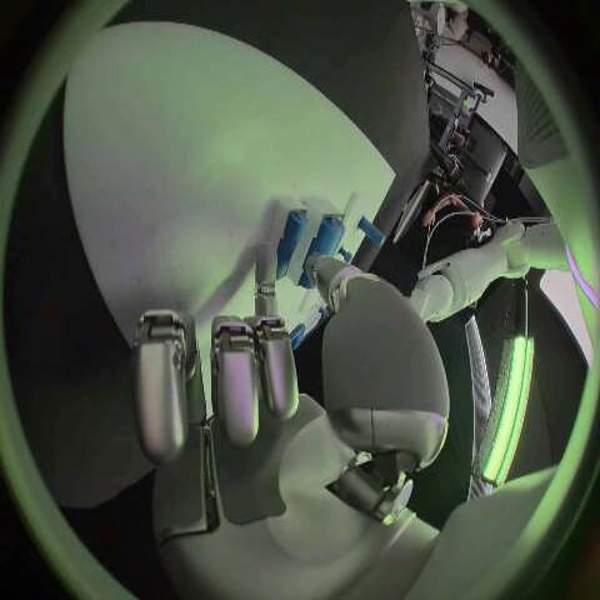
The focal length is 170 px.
Q1. Camera-to-spot at (156, 259) range? [cm]
A1. 6.9

Q2. Quick one: depth of the spot at (331, 124)? [cm]
A2. 9.5

Q3. From where this photo was taken, how far away is the spot at (200, 306)? [cm]
A3. 11.2

Q4. Let me know the depth of the spot at (328, 220). [cm]
A4. 13.1

Q5. What is the distance between the camera and the spot at (224, 235)? [cm]
A5. 9.5

